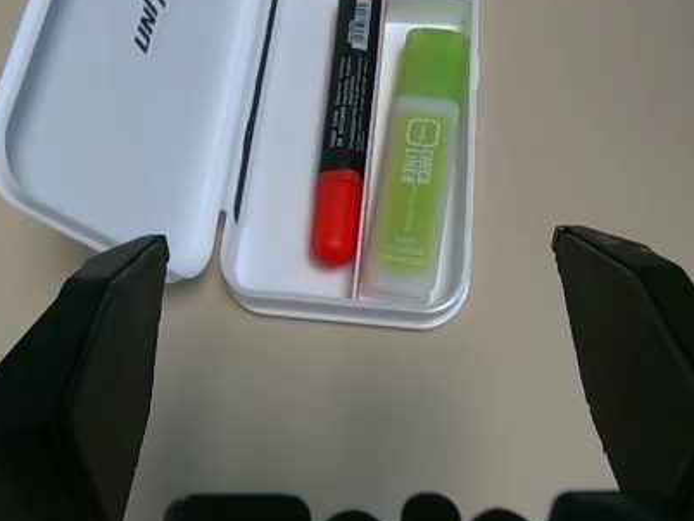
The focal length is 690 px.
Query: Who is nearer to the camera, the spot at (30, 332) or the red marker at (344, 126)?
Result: spot at (30, 332)
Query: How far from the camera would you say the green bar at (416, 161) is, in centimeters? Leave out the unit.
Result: 25.5
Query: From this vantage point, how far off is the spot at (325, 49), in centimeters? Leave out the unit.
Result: 28.3
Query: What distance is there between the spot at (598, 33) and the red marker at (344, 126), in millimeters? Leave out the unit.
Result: 121
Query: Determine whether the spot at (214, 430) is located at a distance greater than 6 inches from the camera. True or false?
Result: True.
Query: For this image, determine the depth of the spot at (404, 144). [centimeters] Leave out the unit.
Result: 25.8
